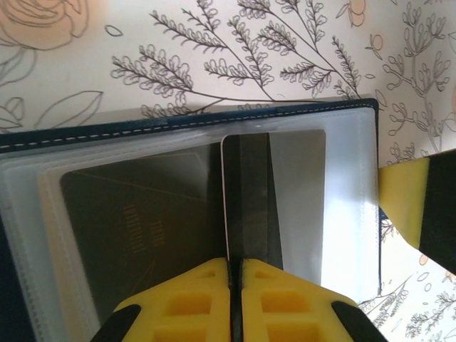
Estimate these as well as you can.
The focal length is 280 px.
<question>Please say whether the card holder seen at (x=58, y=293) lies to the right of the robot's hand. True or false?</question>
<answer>false</answer>
